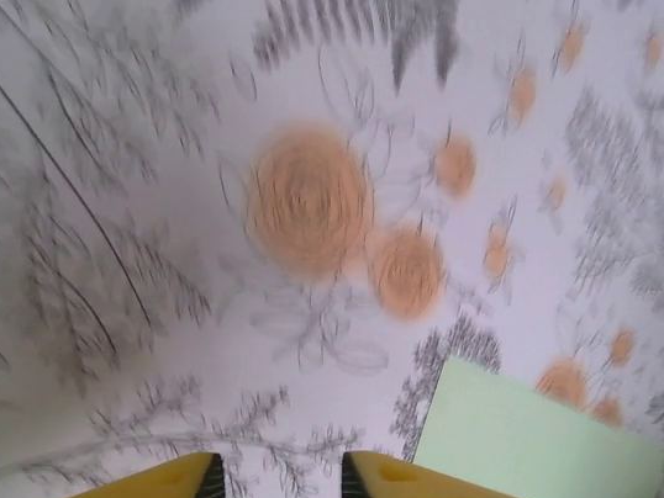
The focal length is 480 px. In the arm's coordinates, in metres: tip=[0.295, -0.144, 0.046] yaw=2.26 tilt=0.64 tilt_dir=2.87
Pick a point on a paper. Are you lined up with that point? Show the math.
Paper: pixel (541, 446)
Spot straight below the gripper: (212, 421)
Offset right in the image ≈ 0.144 m
Offset up in the image ≈ -0.041 m
Image right, in the arm's axes = (cos(yaw), sin(yaw)) = (cos(2.26), sin(2.26)) = (-0.636, 0.772)
Image up, in the arm's axes = (-sin(yaw), cos(yaw)) = (-0.772, -0.636)
Move = offset right × image right + offset up × image up = 0.144 × (-0.636, 0.772) + (-0.041) × (-0.772, -0.636) = (-0.060, 0.137) m
New position = tip + move = (0.295, -0.144) + (-0.060, 0.137) = (0.235, -0.007) m
Distance to move = √((-0.060)² + 0.137²) = 0.150 m
Lined up (within 0.02 m)? 0.150 ≥ 0.02, so no
